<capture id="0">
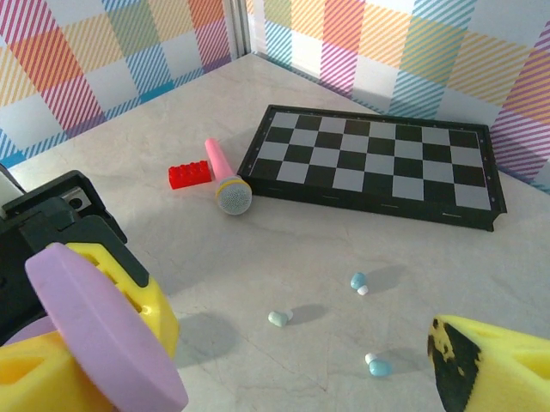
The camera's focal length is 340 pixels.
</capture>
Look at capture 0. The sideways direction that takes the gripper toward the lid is left.
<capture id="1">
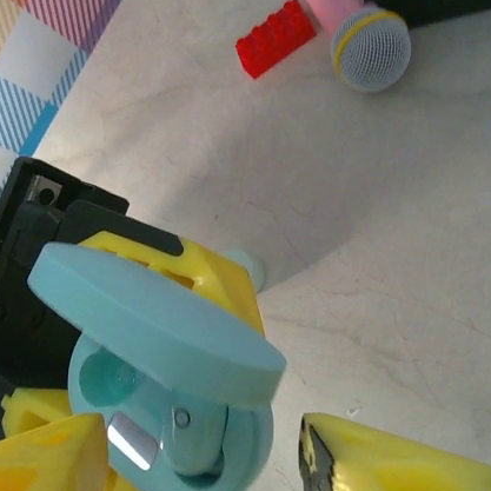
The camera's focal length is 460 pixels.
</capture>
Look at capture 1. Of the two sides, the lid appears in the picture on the left.
